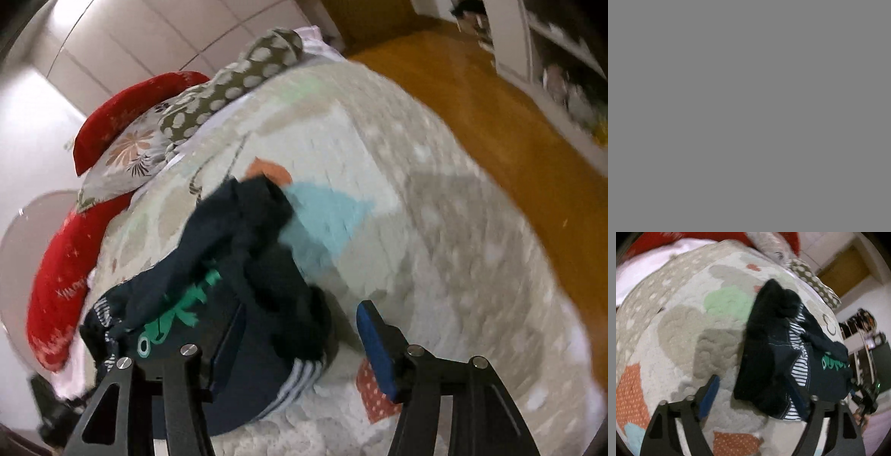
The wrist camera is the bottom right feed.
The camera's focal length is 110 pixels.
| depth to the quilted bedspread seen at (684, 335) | 0.109 metres |
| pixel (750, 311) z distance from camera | 0.172 metres |
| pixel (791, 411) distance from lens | 0.117 metres |
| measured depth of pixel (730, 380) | 0.116 metres |
